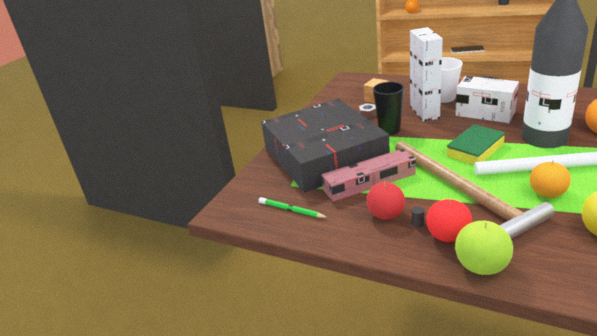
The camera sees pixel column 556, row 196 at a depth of 86.7cm.
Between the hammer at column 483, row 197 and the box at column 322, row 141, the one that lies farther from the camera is the box.
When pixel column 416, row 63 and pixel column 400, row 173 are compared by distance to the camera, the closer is pixel column 400, row 173.
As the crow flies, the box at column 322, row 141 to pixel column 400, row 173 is 16.6cm.
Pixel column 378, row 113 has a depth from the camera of 112.4cm.
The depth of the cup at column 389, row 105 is 109.4cm.
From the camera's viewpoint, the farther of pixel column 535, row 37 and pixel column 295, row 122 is pixel column 295, row 122.
